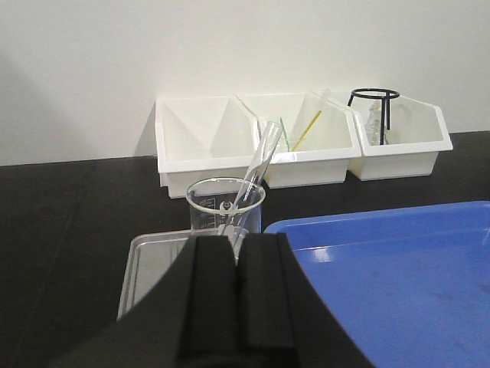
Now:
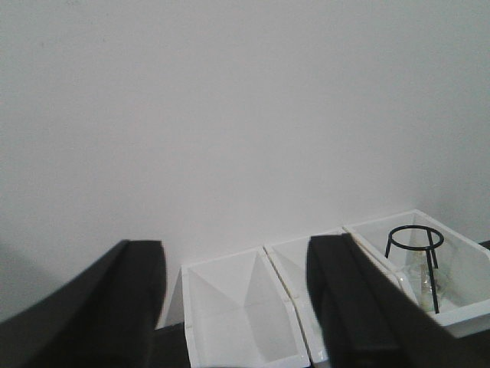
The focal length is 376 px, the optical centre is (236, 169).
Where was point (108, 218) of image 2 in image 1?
[90, 32]
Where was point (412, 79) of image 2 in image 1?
out of view
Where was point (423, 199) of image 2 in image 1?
[389, 80]
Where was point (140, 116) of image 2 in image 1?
out of view
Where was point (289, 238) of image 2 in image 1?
[261, 93]
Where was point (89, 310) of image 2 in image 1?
on the gripper
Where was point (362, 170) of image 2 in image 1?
[339, 37]
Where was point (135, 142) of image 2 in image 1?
out of view
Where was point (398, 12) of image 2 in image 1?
out of view
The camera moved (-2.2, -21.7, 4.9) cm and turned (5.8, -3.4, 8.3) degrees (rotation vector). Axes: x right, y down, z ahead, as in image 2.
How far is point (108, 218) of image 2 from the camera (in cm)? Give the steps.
Match in image 1: (90, 32)
Lens distortion: small
Without the rotation = (90, 32) rotated by (-5.8, 3.4, -8.3) degrees = (104, 96)
Disparity in y = 96 - 218 = -122 px
Pixels from centre = 96 - 169 = -73 px
Depth = (focal length * move down - pixels from centre * move ahead) / disparity = (376 * (-21.7) - (-73) * 4.9) / (-122) = (-8159.2 - (-357.7)) / (-122) = -7801.5 / (-122) = 63.9 cm
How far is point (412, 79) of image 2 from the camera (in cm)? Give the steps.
Match in image 1: out of view, so can't triangulate
Depth by eye ~ 68.8 cm
